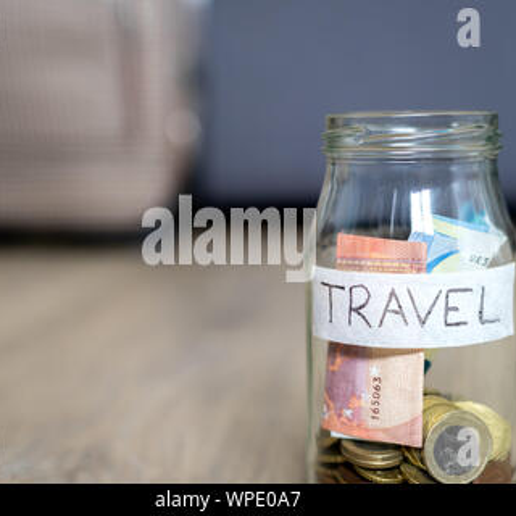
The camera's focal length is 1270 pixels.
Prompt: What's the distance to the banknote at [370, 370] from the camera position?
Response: 0.414 meters from the camera.

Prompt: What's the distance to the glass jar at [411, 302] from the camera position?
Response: 0.403 meters from the camera.

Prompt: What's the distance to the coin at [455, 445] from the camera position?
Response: 0.409 meters from the camera.

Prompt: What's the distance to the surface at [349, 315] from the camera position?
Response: 0.413 meters from the camera.

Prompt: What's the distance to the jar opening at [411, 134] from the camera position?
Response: 0.418 meters from the camera.

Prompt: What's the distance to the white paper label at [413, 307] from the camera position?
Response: 0.404 meters from the camera.

